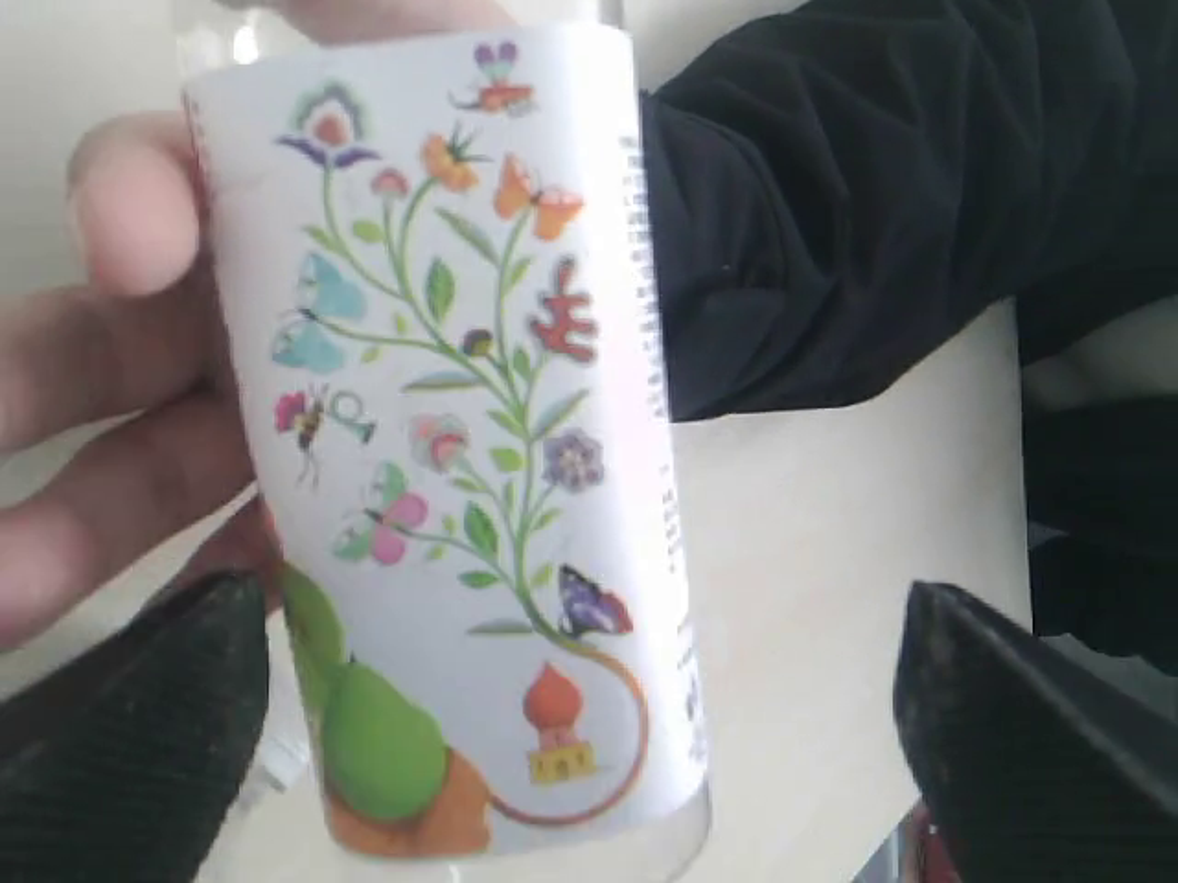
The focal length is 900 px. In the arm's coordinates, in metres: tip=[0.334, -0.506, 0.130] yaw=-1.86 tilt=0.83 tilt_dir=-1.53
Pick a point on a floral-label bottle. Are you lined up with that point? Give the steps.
Floral-label bottle: pixel (481, 424)
Spot straight below the gripper: (598, 641)
Error right in the picture ~ -0.015 m
Error up in the picture ~ 0.030 m
Picture right, in the arm's axes = (cos(yaw), sin(yaw)) = (cos(-1.86), sin(-1.86)) = (-0.285, -0.958)
Picture up, in the arm's axes = (-sin(yaw), cos(yaw)) = (0.958, -0.285)
Move = error right * picture right + error up * picture up = -0.015 * (-0.285, -0.958) + 0.030 * (0.958, -0.285) = (0.033, 0.006) m
Target = tip + move = (0.334, -0.506) + (0.033, 0.006) = (0.367, -0.500) m
Distance to move = sqrt(0.033**2 + 0.006**2) = 0.034 m
Lined up (within 0.02 m)? 0.034 >= 0.02, so no
